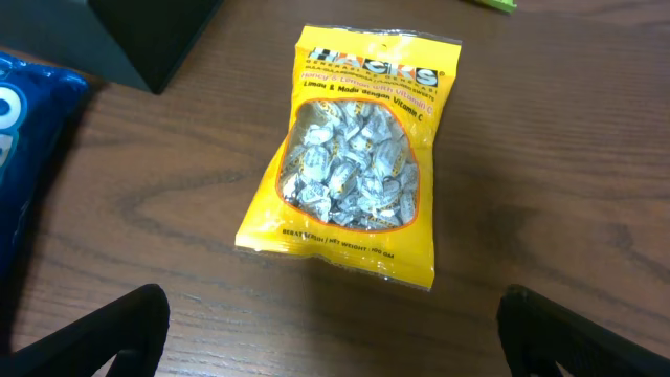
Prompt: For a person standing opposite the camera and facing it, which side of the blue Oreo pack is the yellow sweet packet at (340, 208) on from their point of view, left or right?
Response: Left.

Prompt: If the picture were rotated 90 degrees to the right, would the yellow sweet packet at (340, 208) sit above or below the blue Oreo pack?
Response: Below.

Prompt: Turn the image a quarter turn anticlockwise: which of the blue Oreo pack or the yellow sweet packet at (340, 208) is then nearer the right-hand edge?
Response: The yellow sweet packet.

